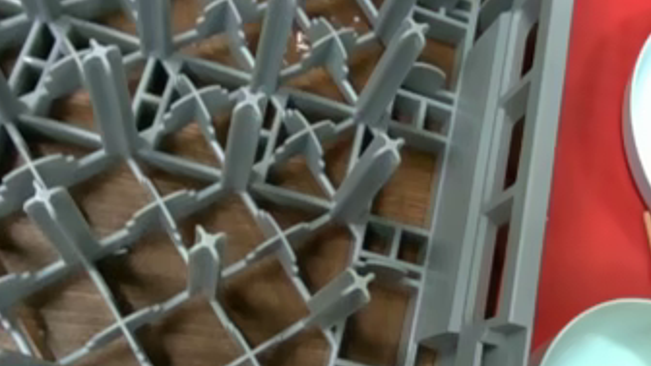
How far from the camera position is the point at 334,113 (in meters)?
0.321

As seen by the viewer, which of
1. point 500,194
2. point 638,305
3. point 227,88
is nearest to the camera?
point 500,194

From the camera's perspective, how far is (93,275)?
26.7 cm

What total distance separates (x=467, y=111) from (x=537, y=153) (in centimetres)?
8.7

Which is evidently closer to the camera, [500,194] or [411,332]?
[500,194]

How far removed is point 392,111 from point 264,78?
0.072m

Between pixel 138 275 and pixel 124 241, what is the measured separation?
0.058 ft

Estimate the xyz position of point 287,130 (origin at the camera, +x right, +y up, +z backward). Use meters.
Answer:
(-0.018, 0.025, -0.312)

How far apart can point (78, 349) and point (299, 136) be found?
13.4 cm

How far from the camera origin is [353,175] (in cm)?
25.5

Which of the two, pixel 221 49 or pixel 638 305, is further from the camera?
pixel 221 49

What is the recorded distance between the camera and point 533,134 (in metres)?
0.236

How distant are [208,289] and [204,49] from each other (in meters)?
0.136

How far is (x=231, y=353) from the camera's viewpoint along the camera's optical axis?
282 millimetres

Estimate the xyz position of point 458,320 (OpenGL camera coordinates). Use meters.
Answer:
(0.054, -0.056, -0.250)

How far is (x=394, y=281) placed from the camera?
11.92 inches

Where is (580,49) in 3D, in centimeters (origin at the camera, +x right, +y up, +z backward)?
(15.4, 8.0, -37.9)

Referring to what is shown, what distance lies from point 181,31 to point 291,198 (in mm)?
105

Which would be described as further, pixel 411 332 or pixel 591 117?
pixel 591 117

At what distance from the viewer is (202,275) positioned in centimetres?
22.1

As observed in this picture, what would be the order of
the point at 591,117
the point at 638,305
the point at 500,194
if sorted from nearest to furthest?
the point at 500,194 → the point at 638,305 → the point at 591,117

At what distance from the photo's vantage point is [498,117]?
0.926 feet

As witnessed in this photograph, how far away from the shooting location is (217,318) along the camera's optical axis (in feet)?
0.938
